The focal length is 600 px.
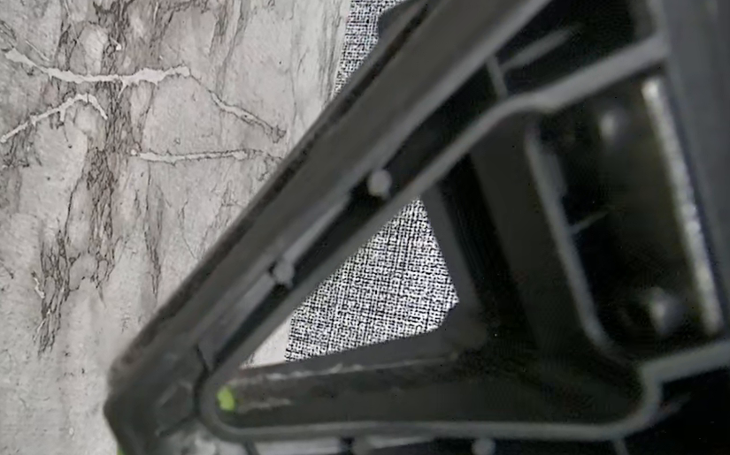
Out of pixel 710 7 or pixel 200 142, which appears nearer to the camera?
pixel 710 7

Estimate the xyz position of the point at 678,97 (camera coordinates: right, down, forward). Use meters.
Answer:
(0.030, -0.012, 0.076)

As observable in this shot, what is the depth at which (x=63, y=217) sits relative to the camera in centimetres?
32.1

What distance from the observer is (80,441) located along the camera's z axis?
33.9 centimetres

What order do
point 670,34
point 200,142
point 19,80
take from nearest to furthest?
point 670,34 < point 19,80 < point 200,142

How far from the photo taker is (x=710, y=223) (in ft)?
0.257

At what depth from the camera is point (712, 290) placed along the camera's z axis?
0.260 feet

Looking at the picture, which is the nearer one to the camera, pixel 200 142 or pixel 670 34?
pixel 670 34

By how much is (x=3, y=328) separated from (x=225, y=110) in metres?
0.257

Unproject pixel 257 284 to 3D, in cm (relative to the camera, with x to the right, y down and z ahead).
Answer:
(-1.5, 0.7, 8.0)

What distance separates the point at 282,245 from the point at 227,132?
1.413 feet

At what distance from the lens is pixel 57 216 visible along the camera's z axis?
316 mm

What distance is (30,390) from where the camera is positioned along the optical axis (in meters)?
0.300

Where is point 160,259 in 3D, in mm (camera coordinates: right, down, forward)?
(-148, 20, 411)

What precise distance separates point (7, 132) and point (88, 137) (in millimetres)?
60

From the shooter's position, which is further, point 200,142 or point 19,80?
point 200,142

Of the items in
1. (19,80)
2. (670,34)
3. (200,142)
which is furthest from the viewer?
(200,142)

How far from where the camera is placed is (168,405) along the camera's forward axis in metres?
0.081

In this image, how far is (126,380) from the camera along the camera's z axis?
0.079m

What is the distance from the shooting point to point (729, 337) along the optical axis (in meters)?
0.080

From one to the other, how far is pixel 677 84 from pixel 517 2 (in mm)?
18
